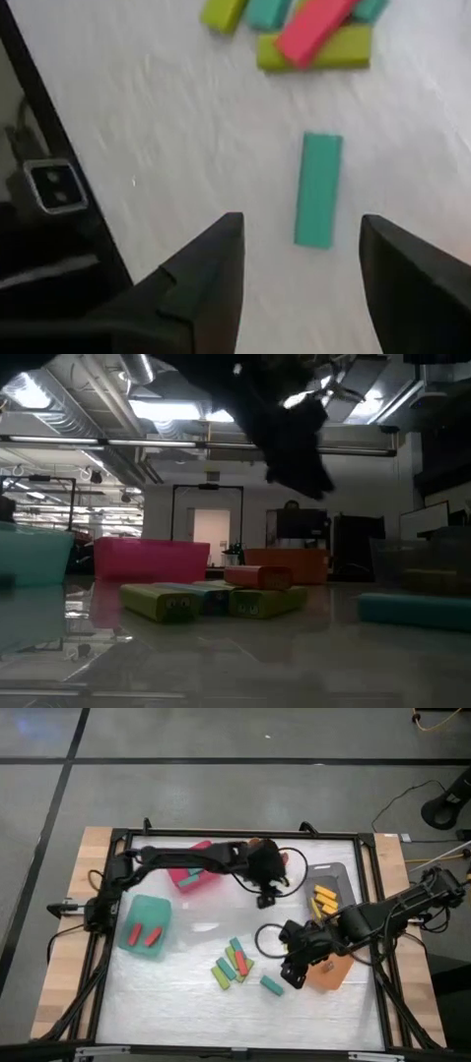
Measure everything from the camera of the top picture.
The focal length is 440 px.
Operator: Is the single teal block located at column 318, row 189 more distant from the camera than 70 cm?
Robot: no
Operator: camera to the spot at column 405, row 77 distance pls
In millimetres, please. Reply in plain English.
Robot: In this image, the depth of the spot at column 405, row 77 is roughly 280 mm.
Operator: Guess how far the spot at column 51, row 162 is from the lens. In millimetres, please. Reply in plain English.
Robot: Along the camera's viewing axis, the spot at column 51, row 162 is 355 mm out.
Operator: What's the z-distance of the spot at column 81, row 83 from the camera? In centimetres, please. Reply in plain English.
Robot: The spot at column 81, row 83 is at a depth of 38.7 cm.
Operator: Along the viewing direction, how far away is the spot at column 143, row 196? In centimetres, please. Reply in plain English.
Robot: In camera coordinates, the spot at column 143, row 196 has a depth of 36.6 cm.
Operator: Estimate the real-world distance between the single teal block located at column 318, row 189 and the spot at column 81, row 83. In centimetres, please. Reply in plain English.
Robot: Going straight from the single teal block located at column 318, row 189 to the spot at column 81, row 83 covers 23.1 cm.
